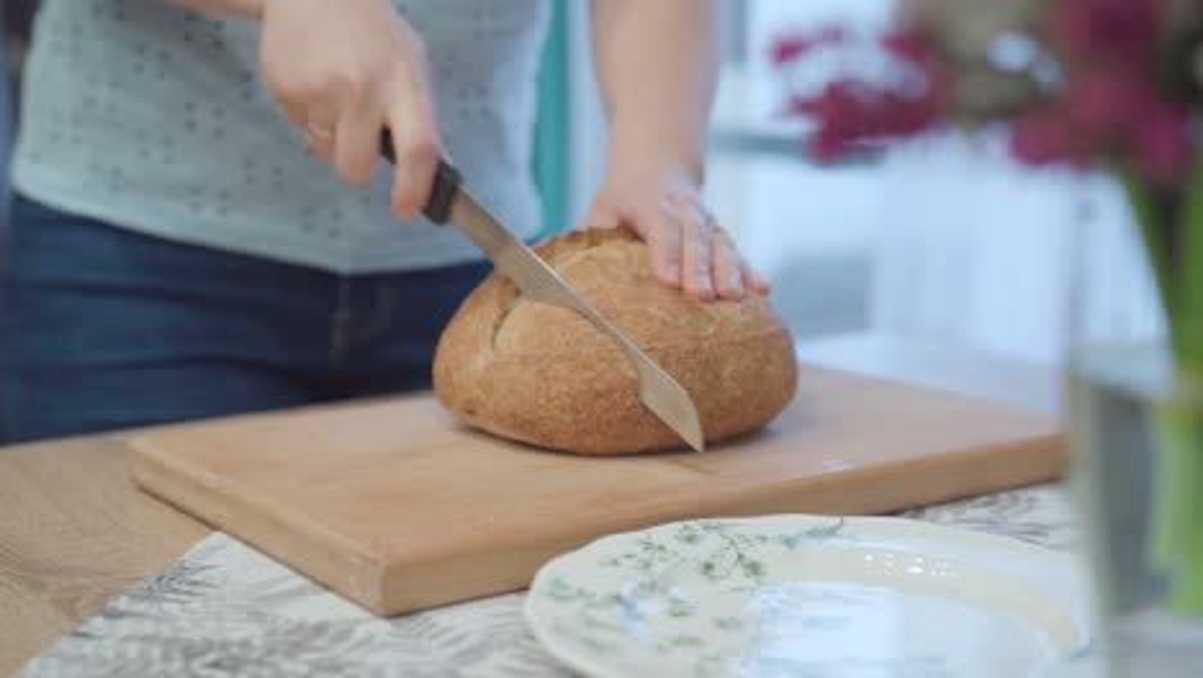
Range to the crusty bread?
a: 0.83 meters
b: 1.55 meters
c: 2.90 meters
b
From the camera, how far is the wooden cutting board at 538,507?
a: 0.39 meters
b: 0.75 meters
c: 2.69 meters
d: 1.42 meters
d
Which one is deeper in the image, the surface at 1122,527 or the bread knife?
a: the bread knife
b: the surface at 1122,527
a
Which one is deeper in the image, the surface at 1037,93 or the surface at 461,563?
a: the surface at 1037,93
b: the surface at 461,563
b
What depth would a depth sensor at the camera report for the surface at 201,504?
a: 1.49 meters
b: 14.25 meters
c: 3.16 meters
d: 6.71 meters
a
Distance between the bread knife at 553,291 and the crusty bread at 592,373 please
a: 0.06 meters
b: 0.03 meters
a
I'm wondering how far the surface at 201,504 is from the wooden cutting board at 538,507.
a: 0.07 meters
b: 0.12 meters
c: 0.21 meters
c
